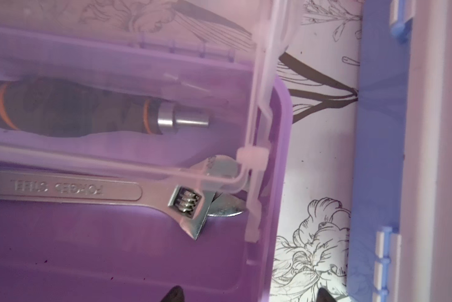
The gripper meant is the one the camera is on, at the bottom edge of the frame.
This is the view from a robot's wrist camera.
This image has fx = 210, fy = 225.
1. Please state the horizontal and vertical adjustment that aligns the gripper's axis with the wrench at (76, 189). Report lengths in millimetres. Reply in plain English.
Translate 145 millimetres to the left and 6 millimetres up.
2. How much does the wrist need to advance for the fingertips to be even with the wrench at (76, 189) in millimetres? Reply in plain English.
I'd say 88 millimetres.
